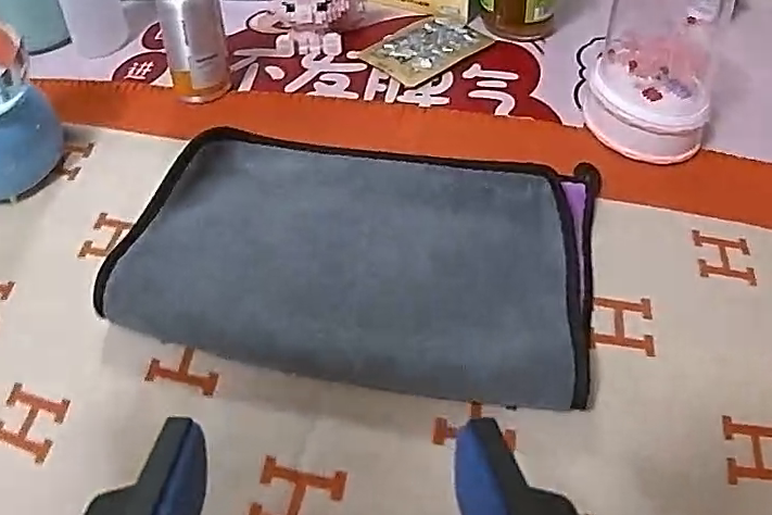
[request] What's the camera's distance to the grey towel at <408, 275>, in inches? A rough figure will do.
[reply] 16
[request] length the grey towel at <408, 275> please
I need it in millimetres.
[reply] 304
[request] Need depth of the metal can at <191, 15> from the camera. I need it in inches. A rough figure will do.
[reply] 20
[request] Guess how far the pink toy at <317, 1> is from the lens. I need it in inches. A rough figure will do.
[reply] 22
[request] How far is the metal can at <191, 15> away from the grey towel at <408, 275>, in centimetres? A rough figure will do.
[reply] 28
